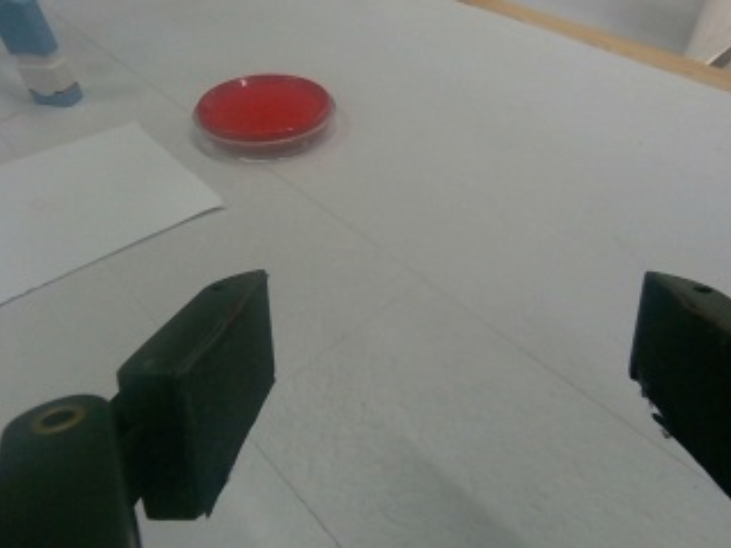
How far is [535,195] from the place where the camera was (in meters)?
0.247

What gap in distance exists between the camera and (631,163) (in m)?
0.267

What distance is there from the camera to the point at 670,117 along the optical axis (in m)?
0.303

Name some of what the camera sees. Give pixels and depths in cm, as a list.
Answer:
- sheet (39, 218): 24.3 cm

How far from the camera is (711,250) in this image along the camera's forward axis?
0.216m

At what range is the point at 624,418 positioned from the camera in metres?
0.159

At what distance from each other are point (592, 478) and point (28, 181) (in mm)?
288

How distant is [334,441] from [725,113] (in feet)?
1.074

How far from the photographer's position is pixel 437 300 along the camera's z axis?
0.653 ft

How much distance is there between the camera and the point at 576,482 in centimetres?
14.5

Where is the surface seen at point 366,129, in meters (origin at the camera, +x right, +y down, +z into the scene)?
(0.001, -0.087, 0.297)

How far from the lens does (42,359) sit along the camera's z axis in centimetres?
18.5

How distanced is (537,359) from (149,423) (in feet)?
0.472

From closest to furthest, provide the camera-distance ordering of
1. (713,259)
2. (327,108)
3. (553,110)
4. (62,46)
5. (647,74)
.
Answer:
(713,259)
(327,108)
(553,110)
(647,74)
(62,46)

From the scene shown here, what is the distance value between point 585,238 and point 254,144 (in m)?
0.174

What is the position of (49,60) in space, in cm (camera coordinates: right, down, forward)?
(-18.2, -12.4, 30.2)

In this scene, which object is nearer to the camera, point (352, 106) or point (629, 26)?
point (352, 106)

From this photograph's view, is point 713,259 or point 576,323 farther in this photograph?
point 713,259
